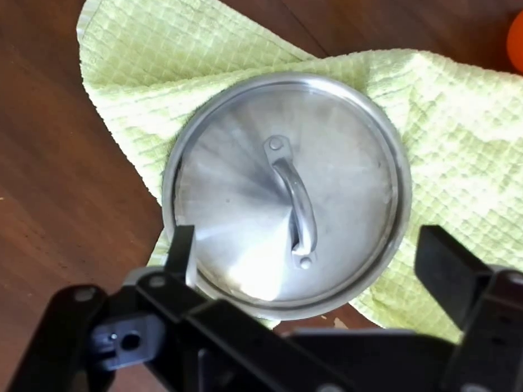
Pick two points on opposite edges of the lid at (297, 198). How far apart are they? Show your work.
Actual size ≈ 19.0 cm
Edges: (175, 145), (398, 242)
Size in the image = √((398 − 175)² + (242 − 145)²) = 243 px
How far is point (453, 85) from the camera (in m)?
0.30
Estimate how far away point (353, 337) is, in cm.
9.5
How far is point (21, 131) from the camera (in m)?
0.31
